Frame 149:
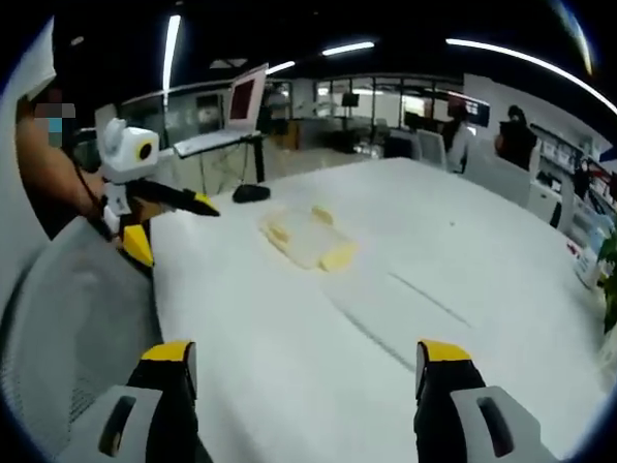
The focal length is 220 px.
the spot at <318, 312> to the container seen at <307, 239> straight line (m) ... 0.16
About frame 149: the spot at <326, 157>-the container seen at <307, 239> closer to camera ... container seen at <307, 239>
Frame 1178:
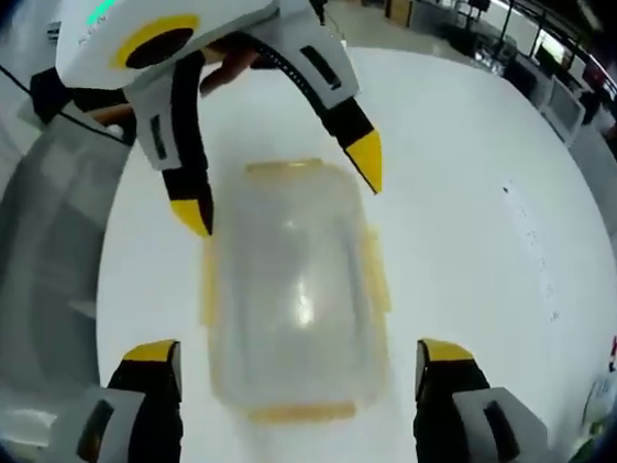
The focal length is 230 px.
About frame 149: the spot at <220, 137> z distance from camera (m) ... 0.66
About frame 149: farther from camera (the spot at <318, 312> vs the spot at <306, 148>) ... spot at <306, 148>
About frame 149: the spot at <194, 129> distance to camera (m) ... 4.47
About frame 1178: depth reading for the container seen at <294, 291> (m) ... 0.21
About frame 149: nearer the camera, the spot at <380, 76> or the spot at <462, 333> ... spot at <462, 333>
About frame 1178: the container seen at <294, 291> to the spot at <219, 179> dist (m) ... 0.16
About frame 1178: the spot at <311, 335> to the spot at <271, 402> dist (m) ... 0.07
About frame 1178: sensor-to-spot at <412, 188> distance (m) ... 0.26
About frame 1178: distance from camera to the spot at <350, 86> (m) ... 0.10
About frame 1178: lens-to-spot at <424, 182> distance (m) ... 0.26
